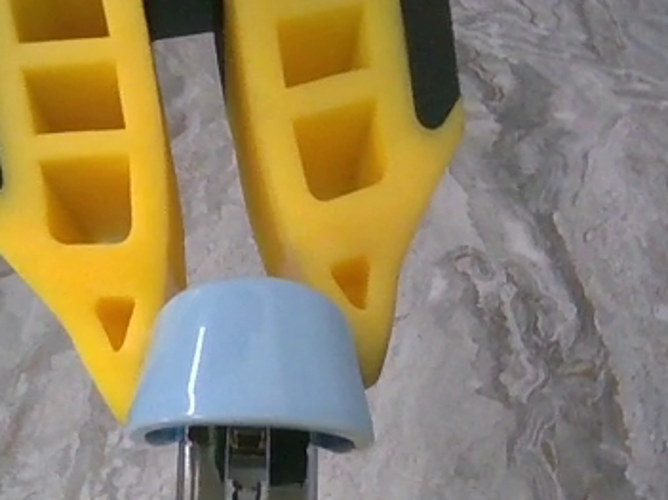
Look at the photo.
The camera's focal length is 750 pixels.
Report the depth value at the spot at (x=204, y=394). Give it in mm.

74mm

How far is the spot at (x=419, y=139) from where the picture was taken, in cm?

9.4cm

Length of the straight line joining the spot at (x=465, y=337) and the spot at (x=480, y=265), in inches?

2.1in

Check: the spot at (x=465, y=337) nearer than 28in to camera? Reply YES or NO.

YES

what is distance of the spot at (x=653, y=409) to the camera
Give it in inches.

14.4in

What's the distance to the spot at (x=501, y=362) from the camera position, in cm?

37.9cm

